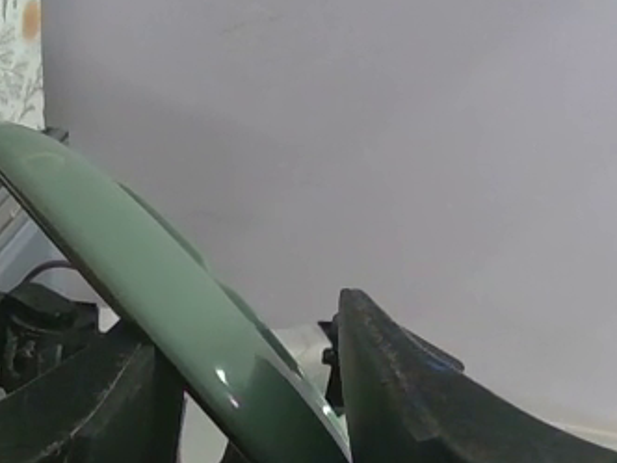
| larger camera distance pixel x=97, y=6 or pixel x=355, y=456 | pixel x=97, y=6 |
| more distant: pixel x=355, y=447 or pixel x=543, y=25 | pixel x=543, y=25 |
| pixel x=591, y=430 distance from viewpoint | 94.8 cm |
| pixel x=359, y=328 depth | 12.1 cm |
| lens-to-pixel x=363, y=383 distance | 9.2 cm |
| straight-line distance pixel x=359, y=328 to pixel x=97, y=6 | 68.7 cm |
